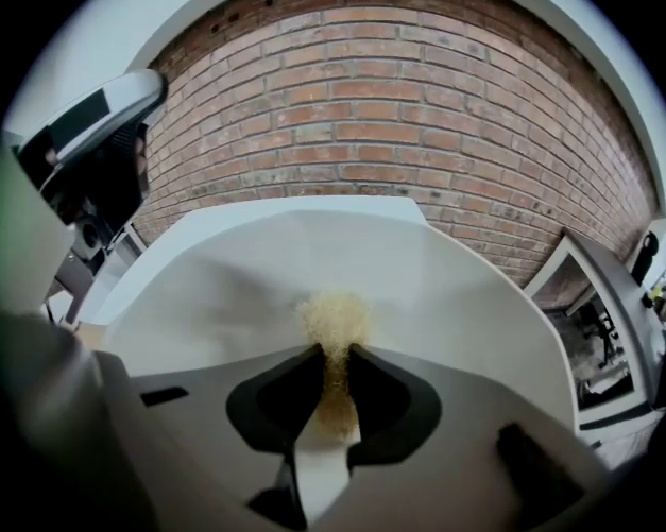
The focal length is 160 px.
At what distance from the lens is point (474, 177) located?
36.9 cm

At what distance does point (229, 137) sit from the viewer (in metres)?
0.411

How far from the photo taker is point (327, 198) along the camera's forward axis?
17.09 inches

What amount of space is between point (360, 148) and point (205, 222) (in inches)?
20.35

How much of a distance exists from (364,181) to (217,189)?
609 mm

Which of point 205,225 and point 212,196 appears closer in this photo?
point 205,225

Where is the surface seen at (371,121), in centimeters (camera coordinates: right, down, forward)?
(10.2, -39.4, 34.2)

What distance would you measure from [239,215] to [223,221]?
4.9 cm

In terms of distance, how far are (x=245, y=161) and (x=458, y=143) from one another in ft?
2.252

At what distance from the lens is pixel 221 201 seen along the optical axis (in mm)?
606

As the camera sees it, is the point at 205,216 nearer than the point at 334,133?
No

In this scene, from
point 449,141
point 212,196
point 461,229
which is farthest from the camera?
point 212,196

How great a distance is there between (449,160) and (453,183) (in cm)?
7.4

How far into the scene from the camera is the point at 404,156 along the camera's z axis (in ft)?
1.282

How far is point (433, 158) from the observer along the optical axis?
37.1cm

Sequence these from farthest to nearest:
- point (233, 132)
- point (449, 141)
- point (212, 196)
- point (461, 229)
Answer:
point (212, 196) > point (461, 229) > point (233, 132) > point (449, 141)

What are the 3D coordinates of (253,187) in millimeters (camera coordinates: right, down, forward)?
(-305, -300, 543)

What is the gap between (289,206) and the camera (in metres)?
0.413

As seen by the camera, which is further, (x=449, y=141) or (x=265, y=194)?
(x=265, y=194)

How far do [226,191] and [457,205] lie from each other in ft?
2.907

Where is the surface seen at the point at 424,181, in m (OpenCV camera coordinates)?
(0.284, -0.267, 0.426)

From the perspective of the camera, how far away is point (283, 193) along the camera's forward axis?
54.7cm

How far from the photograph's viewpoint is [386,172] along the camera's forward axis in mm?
436
